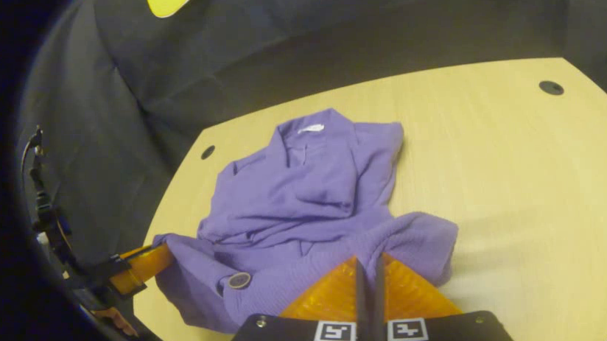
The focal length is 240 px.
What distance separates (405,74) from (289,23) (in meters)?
0.297

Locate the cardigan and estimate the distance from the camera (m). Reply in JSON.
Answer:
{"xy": [309, 196], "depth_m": 0.275}

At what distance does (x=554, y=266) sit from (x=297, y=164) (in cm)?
41.9

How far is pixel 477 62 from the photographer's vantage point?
0.375 meters

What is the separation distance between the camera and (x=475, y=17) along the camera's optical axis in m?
0.285

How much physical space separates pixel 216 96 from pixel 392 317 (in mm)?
740

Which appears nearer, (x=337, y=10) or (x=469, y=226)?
(x=469, y=226)

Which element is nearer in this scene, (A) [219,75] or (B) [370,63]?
(B) [370,63]

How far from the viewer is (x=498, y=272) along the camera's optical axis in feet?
0.521

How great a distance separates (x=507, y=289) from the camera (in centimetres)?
14.1

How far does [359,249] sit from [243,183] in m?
0.301

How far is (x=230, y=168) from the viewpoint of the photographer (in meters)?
0.480

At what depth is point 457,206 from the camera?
9.13 inches

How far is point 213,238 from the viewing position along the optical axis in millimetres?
334

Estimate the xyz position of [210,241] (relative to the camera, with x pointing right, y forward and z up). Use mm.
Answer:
(-152, 337, -123)

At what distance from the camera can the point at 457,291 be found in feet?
0.567

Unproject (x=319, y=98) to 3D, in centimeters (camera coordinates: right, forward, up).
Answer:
(3.3, 56.0, 20.1)
